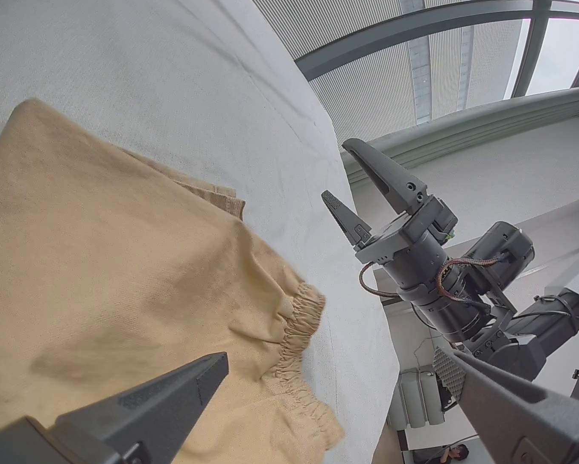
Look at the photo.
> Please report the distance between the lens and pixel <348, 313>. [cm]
Its depth is about 43 cm.
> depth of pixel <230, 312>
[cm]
About 16 cm from the camera.
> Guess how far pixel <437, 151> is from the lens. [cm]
About 149 cm from the camera.
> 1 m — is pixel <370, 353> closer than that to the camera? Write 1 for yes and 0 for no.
1
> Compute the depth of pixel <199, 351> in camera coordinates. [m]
I'd say 0.13 m.
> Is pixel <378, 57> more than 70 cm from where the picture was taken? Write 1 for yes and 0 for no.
1
